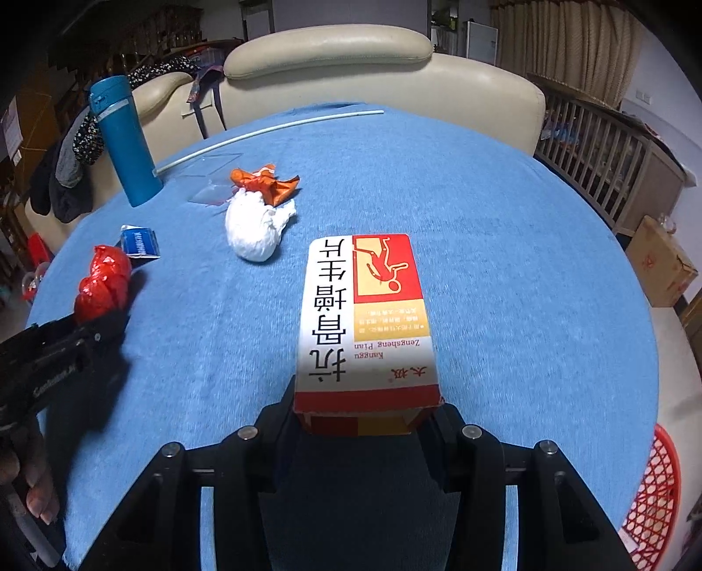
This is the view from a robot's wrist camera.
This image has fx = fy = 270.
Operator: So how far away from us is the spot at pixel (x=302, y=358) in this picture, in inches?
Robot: 3.4 in or so.
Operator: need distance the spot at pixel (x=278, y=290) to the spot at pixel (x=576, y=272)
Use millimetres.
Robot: Somewhere around 244 mm.
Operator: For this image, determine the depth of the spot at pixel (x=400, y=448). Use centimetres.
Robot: 11.0 cm from the camera.
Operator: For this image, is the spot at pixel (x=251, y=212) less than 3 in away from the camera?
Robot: no
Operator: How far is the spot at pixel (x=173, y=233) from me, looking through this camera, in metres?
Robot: 0.225 m from the camera.
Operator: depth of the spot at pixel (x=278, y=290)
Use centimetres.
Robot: I'd say 17.0 cm.
